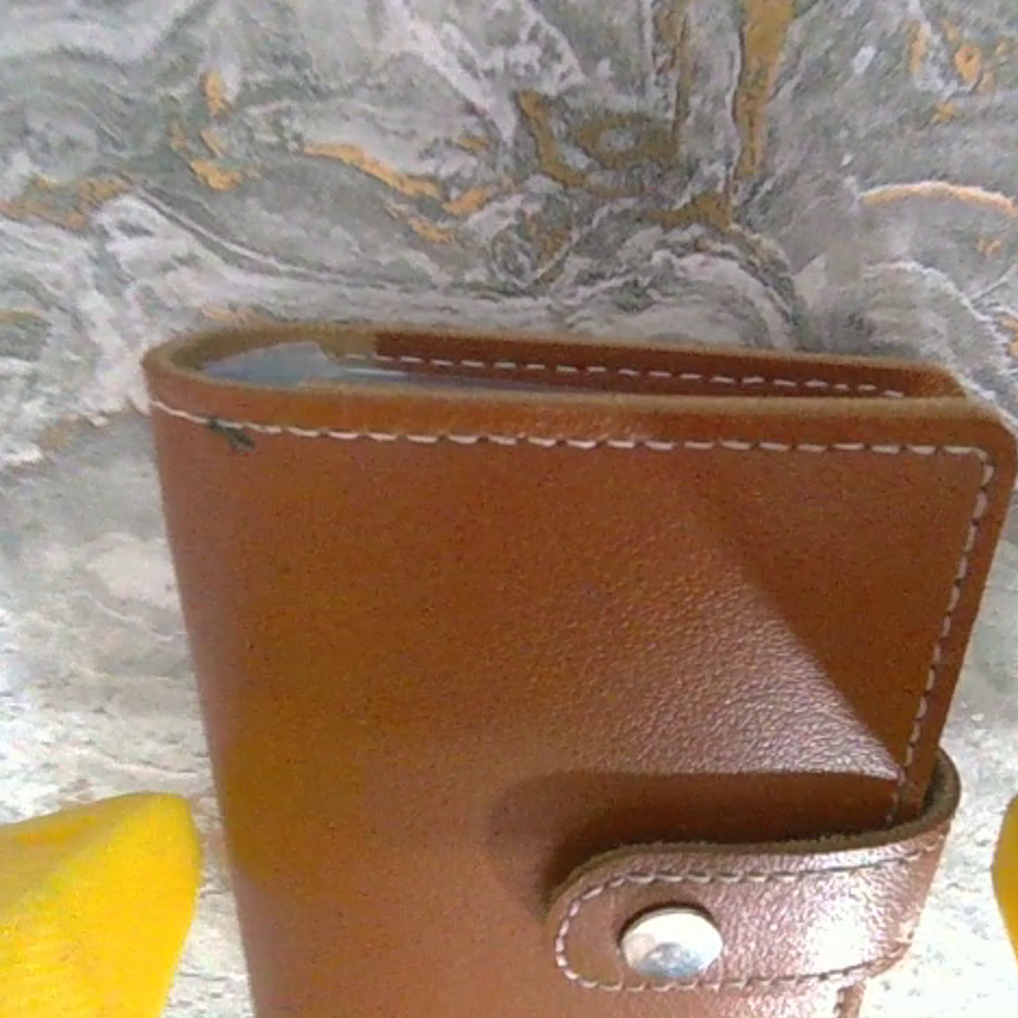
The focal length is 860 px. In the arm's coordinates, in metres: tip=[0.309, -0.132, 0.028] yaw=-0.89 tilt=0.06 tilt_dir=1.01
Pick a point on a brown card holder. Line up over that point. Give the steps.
Brown card holder: pixel (580, 634)
Going straight down, the gripper lands at: (595, 842)
Error right in the picture ≈ -0.001 m
Error up in the picture ≈ 0.033 m
Picture right, in the arm's axes = (cos(yaw), sin(yaw)) = (cos(-0.89), sin(-0.89)) = (0.629, -0.777)
Picture up, in the arm's axes = (-sin(yaw), cos(yaw)) = (0.777, 0.629)
Move = error right * picture right + error up * picture up = -0.001 * (0.629, -0.777) + 0.033 * (0.777, 0.629) = (0.025, 0.022) m
New position = tip + move = (0.309, -0.132) + (0.025, 0.022) = (0.334, -0.110) m
Length of the move = sqrt(0.025^2 + 0.022^2) = 0.033 m
Lined up before moving (within 0.02 m)? 0.033 >= 0.02, so no
